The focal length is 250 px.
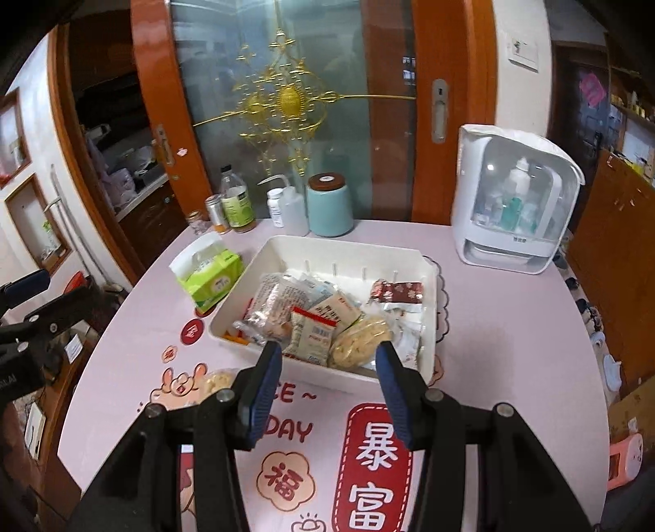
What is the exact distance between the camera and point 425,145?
19.75 inches

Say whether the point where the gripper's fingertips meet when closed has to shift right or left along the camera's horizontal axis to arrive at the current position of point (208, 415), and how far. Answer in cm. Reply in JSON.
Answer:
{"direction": "left", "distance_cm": 4.0}

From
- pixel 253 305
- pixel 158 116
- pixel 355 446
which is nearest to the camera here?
pixel 355 446

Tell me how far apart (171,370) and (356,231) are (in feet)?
1.735

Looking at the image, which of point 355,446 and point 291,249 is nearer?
point 355,446

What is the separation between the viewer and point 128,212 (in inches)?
42.07

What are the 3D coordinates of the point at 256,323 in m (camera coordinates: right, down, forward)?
(-0.109, 0.063, 0.367)

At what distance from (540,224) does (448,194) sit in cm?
26.3

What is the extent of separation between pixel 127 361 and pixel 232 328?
29.8 cm

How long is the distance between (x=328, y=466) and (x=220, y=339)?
0.759 feet

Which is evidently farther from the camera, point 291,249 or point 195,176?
point 195,176

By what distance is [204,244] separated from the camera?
18.30 inches

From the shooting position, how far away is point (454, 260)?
0.515 metres

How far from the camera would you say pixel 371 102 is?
47.0 centimetres

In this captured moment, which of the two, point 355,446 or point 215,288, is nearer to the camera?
point 355,446

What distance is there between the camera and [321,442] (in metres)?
0.293

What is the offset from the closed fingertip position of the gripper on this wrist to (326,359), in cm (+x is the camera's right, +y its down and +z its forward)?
(-0.4, 7.1, 20.4)

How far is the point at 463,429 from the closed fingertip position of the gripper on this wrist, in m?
0.081

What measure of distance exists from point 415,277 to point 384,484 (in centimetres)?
35.6

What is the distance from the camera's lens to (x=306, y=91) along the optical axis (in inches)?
18.25

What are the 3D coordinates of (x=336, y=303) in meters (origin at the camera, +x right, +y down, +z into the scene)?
(0.013, 0.036, 0.410)

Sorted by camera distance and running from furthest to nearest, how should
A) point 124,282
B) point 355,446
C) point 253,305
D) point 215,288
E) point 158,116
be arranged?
point 124,282
point 158,116
point 215,288
point 253,305
point 355,446

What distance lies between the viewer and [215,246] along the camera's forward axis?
480 mm

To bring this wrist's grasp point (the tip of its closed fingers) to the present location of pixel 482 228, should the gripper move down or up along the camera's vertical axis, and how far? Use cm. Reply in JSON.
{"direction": "up", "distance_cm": 14.0}

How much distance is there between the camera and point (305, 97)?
47.6 centimetres

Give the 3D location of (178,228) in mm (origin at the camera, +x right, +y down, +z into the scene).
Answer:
(-1060, -380, 1517)

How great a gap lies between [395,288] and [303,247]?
7.61 inches
